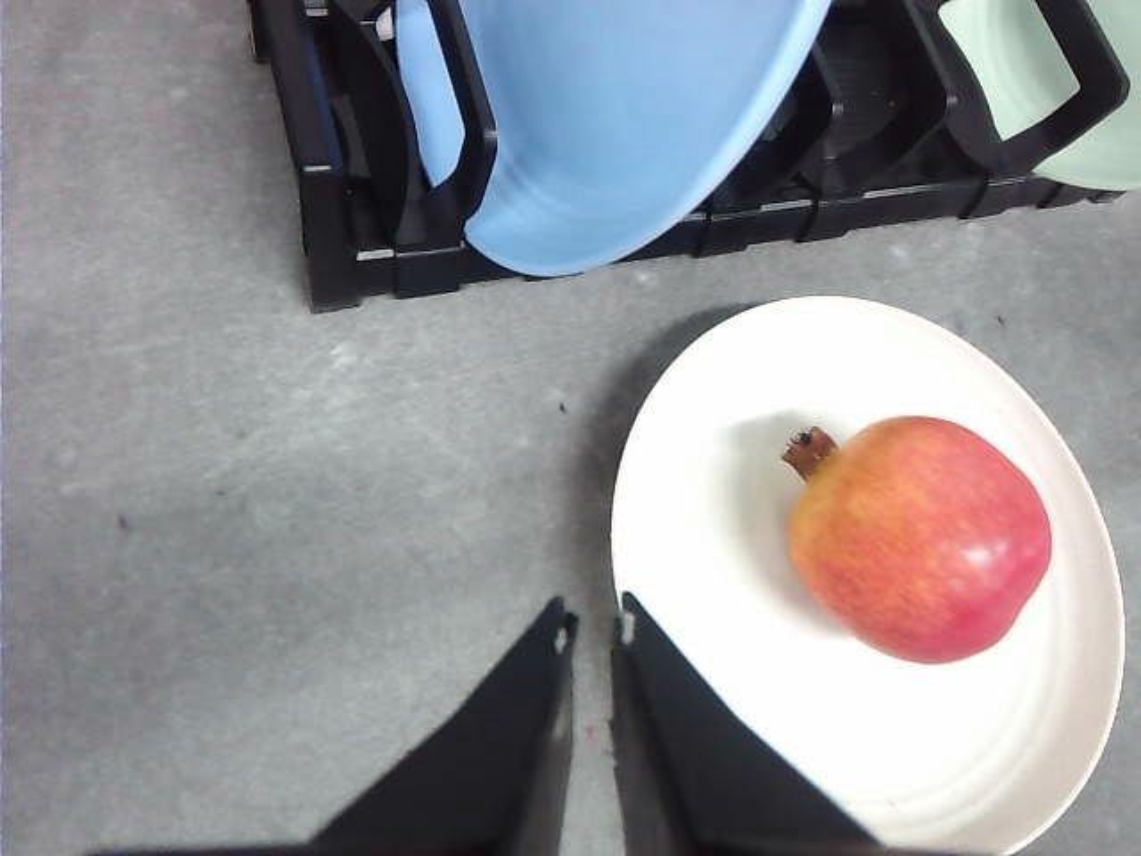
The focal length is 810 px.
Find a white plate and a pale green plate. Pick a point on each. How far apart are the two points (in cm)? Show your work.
White plate: at (956, 757), depth: about 29.5 cm
Pale green plate: at (1004, 36), depth: about 38.6 cm
Offset in the image plane: about 31.1 cm
Depth offset = 38.6 - 29.5 = 9.1 cm
Distance = sqrt(offset in the image plane^2 + depth offset^2) = sqrt(31.1^2 + 9.1^2) = 32.4 cm
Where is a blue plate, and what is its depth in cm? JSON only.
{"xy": [632, 102], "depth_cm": 25.1}
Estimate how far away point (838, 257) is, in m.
0.367
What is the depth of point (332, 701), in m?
0.251
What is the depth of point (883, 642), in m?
0.254
